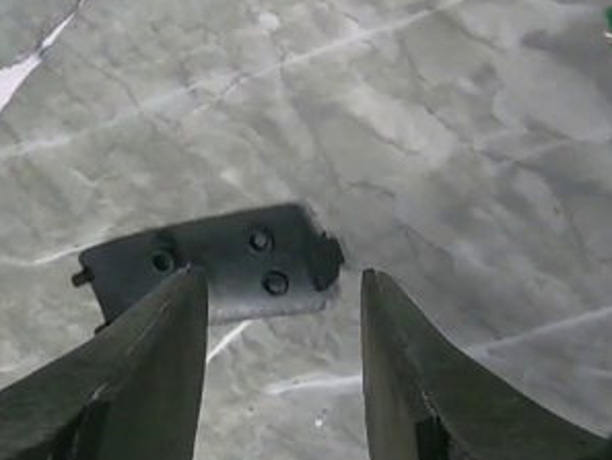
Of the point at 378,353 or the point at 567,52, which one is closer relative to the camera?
the point at 378,353

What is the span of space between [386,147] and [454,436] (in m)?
0.107

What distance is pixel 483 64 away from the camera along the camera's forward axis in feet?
0.534

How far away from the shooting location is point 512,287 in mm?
183

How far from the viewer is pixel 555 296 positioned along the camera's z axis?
0.595 feet

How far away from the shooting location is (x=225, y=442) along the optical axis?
8.74 inches

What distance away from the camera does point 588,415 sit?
193 mm

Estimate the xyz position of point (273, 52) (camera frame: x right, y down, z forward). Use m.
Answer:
(-0.007, -0.038, 0.171)

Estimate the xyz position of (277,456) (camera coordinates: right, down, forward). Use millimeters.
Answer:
(-8, 60, 220)

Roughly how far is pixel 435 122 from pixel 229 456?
0.364 ft

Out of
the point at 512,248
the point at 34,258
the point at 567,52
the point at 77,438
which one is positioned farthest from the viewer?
the point at 34,258

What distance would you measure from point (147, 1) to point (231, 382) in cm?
9.9

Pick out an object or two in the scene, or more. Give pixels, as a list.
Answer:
- loose cover (211, 267)

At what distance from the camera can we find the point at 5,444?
0.237 feet

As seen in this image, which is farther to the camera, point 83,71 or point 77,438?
point 83,71

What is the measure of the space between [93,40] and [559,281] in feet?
0.382

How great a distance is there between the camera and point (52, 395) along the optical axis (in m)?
0.089

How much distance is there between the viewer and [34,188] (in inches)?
7.88
